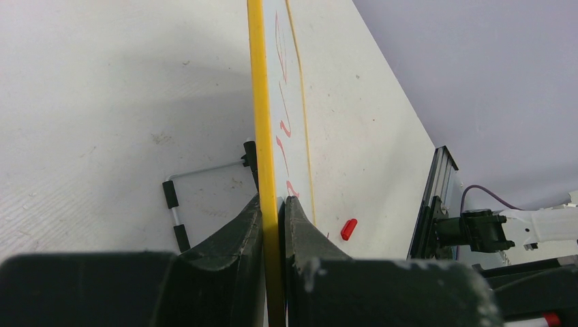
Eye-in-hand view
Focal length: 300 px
distance from camera to the spot at (350, 240)? Reply in plain English.
The spot at (350, 240) appears at a camera distance of 18.4 inches.

The spot at (71, 49) — depth? Reply in plain English.
Relative to the camera, the spot at (71, 49) sits at a depth of 10.4 inches.

Of the two, the spot at (549, 69) and the spot at (476, 112), which one is farther back? Reply in plain English.
In this photo, of the spot at (549, 69) and the spot at (476, 112), the more distant one is the spot at (476, 112).

How far off is the spot at (168, 87) from the spot at (24, 217)? Reply in plain English.
Straight-line distance, the spot at (24, 217) to the spot at (168, 87): 6.9 inches.

Is the spot at (168, 87) nearer to the camera than the spot at (439, 237), or the other way round? Reply in plain English.
When the spot at (439, 237) and the spot at (168, 87) are compared by distance to the camera, the closer is the spot at (168, 87).

the depth at the spot at (24, 217)? Reply in plain English.
The spot at (24, 217) appears at a camera distance of 8.5 inches.

